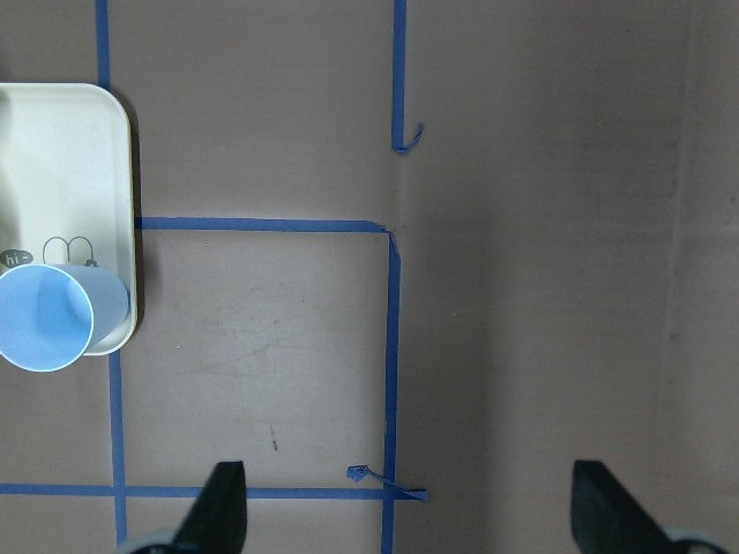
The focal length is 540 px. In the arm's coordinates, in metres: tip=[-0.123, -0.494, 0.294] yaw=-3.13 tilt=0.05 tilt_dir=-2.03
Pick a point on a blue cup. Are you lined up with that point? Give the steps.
Blue cup: pixel (58, 308)
Spot straight below the gripper: (382, 320)
Error right in the picture ≈ -0.268 m
Error up in the picture ≈ 0.019 m
Picture right, in the arm's axes = (cos(yaw), sin(yaw)) = (cos(-3.13), sin(-3.13)) = (-1.000, -0.012)
Picture up, in the arm's axes = (-sin(yaw), cos(yaw)) = (0.012, -1.000)
Move = error right × picture right + error up × picture up = -0.268 × (-1.000, -0.012) + 0.019 × (0.012, -1.000) = (0.268, -0.016) m
Target = tip + move = (-0.123, -0.494) + (0.268, -0.016) = (0.145, -0.510) m
Distance to move = √(0.268² + (-0.016)²) = 0.268 m
Lined up (within 0.02 m)? 0.268 ≥ 0.02, so no
